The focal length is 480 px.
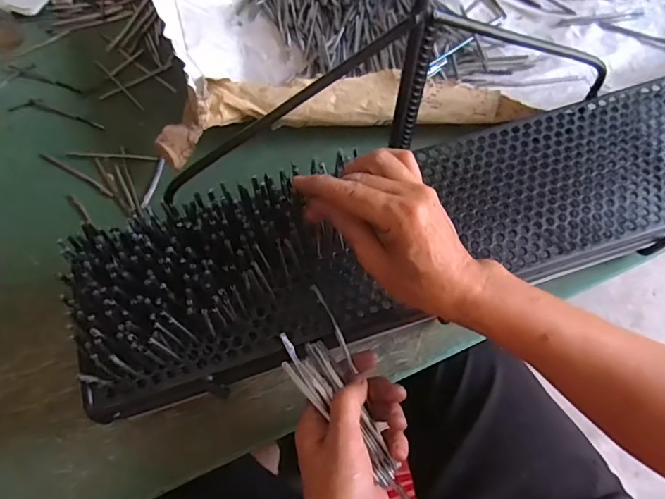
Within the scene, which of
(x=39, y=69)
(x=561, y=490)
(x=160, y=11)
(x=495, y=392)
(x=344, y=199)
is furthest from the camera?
(x=39, y=69)

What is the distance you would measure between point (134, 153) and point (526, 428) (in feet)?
1.626

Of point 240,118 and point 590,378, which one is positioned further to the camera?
point 240,118

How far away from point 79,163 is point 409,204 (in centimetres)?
41.7

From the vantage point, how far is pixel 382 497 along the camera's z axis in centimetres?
32.6

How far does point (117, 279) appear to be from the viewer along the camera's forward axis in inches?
13.86

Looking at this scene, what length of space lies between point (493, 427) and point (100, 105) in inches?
21.99

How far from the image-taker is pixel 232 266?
35.2 centimetres

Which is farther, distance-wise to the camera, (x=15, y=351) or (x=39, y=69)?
(x=39, y=69)

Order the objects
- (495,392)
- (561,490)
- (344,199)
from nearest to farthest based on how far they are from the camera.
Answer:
1. (344,199)
2. (561,490)
3. (495,392)

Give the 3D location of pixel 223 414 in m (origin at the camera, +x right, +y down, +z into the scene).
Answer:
(-0.099, 0.149, 0.437)

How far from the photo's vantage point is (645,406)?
29.5 cm

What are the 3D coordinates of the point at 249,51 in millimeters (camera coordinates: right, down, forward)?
(-104, -247, 591)

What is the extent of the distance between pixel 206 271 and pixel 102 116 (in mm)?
324

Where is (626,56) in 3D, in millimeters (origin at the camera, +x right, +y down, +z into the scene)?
(354, -233, 575)

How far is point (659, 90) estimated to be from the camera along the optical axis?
0.470 m

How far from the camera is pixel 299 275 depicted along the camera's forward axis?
15.86 inches

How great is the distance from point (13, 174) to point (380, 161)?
0.440 m

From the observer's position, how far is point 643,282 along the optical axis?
1.122m

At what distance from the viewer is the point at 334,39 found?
0.583 meters

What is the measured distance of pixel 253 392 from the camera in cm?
43.8

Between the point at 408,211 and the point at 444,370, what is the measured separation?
0.881ft

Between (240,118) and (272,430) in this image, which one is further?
(240,118)
